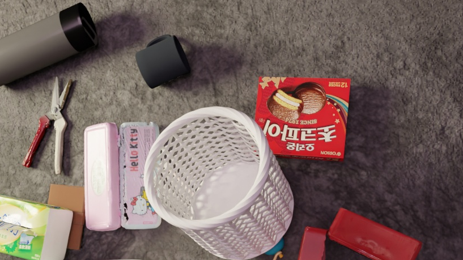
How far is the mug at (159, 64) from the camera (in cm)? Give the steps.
Edge pixels: (139, 69), (183, 50)
Real span ≈ 8.9 cm
Span in the image = √((183 − 139)² + (69 − 50)²) = 48 px
Focal length ≈ 520 px
Depth = focal length × real span / span in the image = 520 × 8.9 / 48 = 96.4 cm
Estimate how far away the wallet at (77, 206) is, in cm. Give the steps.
Edge pixels: (66, 185), (68, 248)
Real span ≈ 12.4 cm
Span in the image = √((68 − 66)² + (248 − 185)²) = 63 px
Depth = focal length × real span / span in the image = 520 × 12.4 / 63 = 102.3 cm
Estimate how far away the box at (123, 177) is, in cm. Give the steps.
Edge pixels: (112, 122), (112, 230)
Real span ≈ 20.0 cm
Span in the image = 230 − 122 = 108 px
Depth = focal length × real span / span in the image = 520 × 20.0 / 108 = 96.3 cm
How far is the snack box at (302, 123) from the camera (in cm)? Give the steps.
Edge pixels: (254, 117), (347, 117)
Real span ≈ 15.9 cm
Span in the image = 347 − 254 = 93 px
Depth = focal length × real span / span in the image = 520 × 15.9 / 93 = 88.9 cm
